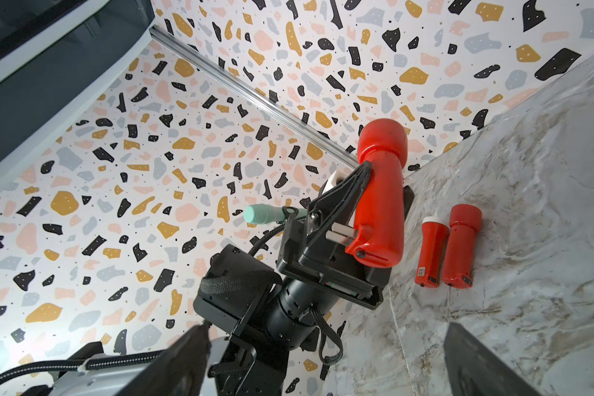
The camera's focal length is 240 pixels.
How much lateral travel brings the tool tip in line with the plug @ (343, 228) in mm? Roughly is fine. Number only. Count right as positive.
12
What distance separates the plug @ (343, 228) from the camera in mm? Roughly is fine. Number only.
175
